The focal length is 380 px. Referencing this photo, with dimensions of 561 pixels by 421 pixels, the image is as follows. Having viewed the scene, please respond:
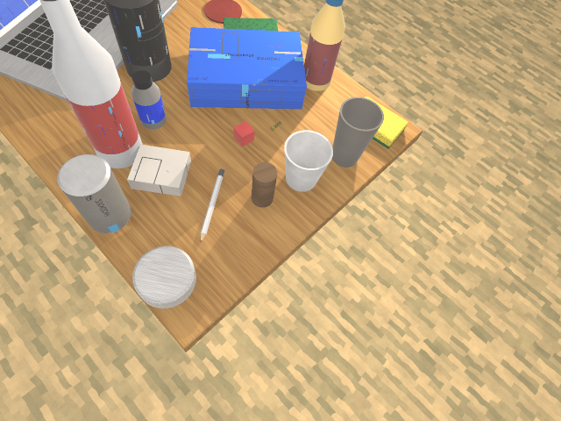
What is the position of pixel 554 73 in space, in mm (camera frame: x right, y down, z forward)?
(1536, -769, 2146)

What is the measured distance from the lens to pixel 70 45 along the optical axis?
458mm

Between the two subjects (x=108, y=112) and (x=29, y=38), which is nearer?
(x=108, y=112)

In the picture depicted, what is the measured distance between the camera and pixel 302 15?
217.1cm

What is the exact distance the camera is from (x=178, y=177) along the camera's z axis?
621mm

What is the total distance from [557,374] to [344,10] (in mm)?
2038

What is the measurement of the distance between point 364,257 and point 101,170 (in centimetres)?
116.8

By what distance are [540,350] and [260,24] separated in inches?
57.51

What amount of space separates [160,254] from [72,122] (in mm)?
329

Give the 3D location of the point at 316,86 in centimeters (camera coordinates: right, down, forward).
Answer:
(7.3, -25.0, 77.2)

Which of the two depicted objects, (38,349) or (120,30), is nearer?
(120,30)

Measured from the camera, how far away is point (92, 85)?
0.49m

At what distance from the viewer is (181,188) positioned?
627 mm

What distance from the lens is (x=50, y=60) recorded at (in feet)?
2.41

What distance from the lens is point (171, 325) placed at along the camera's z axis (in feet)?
1.77

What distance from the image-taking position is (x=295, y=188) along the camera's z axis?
656 mm

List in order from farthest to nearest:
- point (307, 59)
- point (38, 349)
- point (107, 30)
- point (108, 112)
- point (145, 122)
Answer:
point (38, 349) → point (107, 30) → point (307, 59) → point (145, 122) → point (108, 112)
